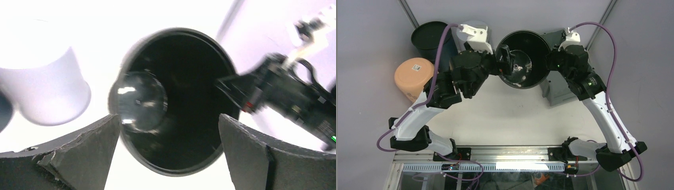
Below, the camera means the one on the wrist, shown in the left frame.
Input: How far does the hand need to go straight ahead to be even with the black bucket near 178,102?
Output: 19.5 centimetres
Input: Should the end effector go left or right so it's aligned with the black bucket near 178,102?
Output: Right
